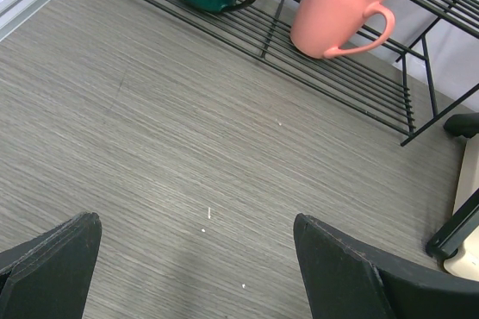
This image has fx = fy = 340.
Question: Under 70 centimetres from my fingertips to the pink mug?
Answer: yes

